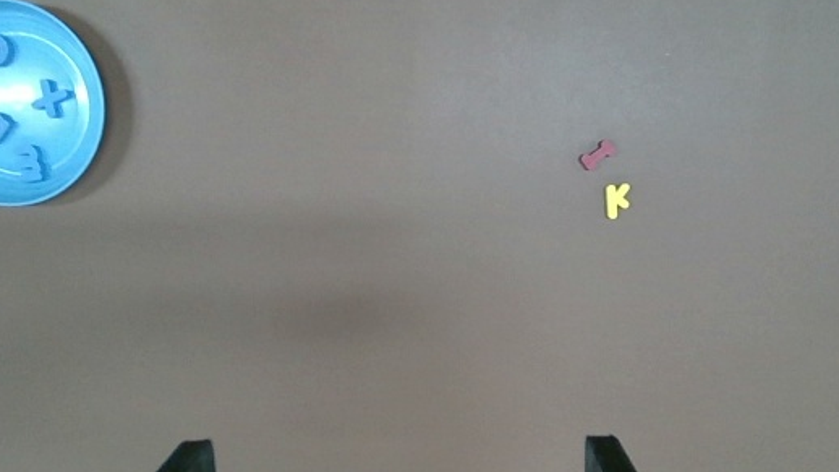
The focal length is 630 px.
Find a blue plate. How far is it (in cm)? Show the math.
Location: (13, 102)
Endpoints: (13, 0), (13, 205)
Apparent size = 205 - 0 = 205 px
Real size ≈ 19.3 cm
Distance = focal length × real size / apparent size = 630 × 19.3 / 205 = 59.3 cm
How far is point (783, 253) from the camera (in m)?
0.615
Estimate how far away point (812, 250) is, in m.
0.614
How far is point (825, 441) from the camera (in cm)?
63.9
